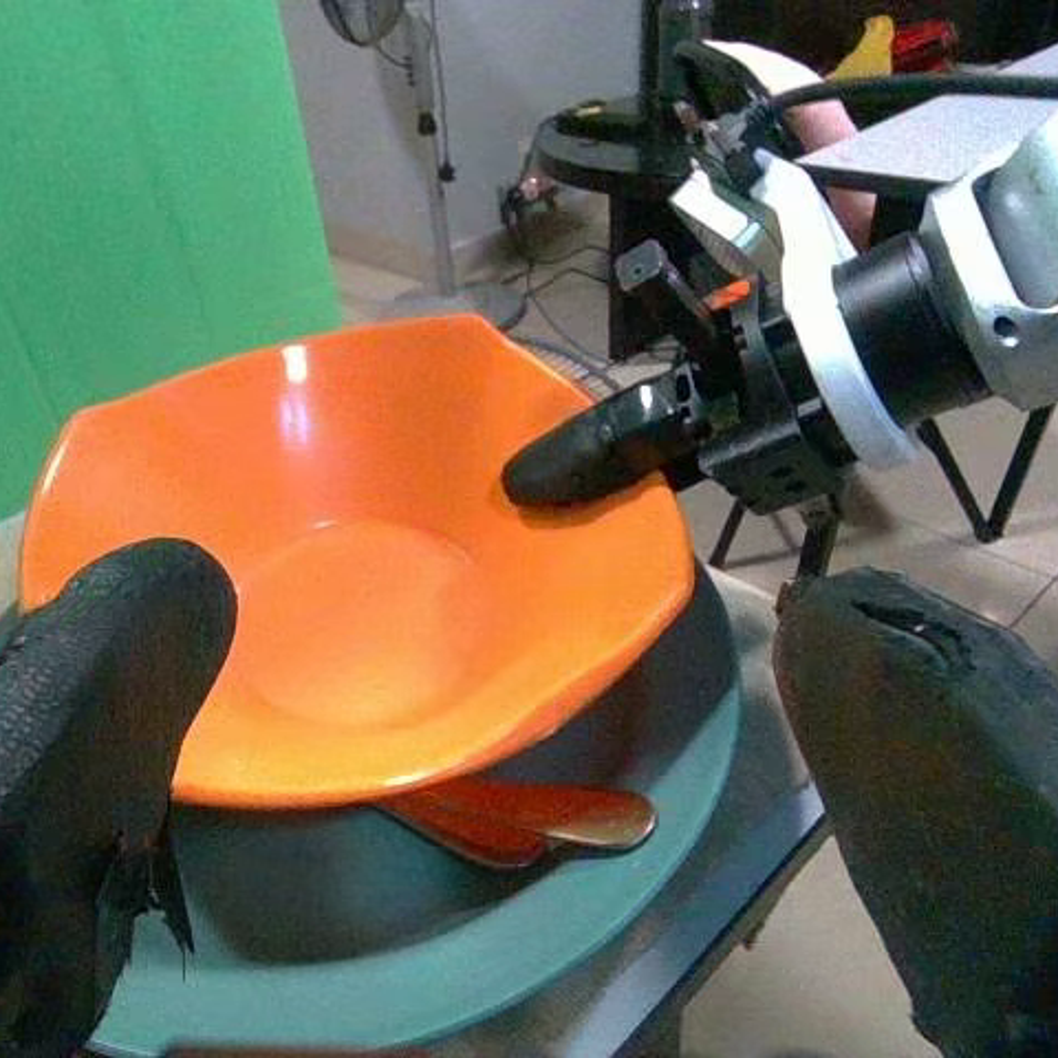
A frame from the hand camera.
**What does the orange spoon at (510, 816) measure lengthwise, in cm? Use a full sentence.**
A ruler laid along the orange spoon at (510, 816) would read about 6.6 cm.

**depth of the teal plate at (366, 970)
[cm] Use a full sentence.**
The distance between the camera and the teal plate at (366, 970) comes out to 21.4 cm.

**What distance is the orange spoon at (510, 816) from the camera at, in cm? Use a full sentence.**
The camera depth at the orange spoon at (510, 816) is 22.9 cm.

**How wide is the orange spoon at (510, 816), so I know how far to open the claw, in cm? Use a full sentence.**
The estimated width of the orange spoon at (510, 816) is 2.0 cm.

